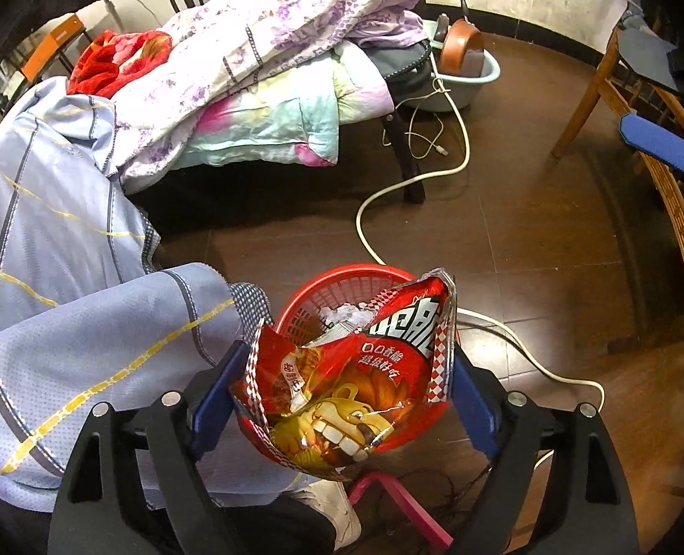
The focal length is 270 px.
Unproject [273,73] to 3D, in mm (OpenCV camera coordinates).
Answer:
(-79, -230, 240)

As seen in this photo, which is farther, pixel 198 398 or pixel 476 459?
pixel 476 459

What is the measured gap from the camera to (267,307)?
13.47 inches

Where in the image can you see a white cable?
[433, 173]

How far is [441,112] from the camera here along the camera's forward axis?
595mm

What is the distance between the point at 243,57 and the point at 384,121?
0.664ft

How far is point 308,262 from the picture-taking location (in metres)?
0.515

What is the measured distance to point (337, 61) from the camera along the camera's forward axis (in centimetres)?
23.7

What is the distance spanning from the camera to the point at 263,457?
0.559ft

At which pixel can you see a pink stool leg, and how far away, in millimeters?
(402,501), 265 millimeters

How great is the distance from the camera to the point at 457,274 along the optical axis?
0.475 metres

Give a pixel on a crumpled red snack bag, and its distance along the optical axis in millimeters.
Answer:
[349, 386], 99 millimeters

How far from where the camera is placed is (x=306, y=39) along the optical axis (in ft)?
0.688

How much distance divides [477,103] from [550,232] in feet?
1.412

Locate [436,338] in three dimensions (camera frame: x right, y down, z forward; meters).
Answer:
(0.037, 0.025, 0.103)

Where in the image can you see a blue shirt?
(55, 234)

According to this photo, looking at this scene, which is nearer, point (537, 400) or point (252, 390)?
point (252, 390)

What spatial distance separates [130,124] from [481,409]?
45.7 centimetres

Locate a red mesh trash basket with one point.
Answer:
(344,283)

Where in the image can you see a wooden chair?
[668,196]

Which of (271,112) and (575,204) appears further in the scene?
(575,204)

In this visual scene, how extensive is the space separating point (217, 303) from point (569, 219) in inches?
27.94

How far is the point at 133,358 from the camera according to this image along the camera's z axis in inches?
4.94
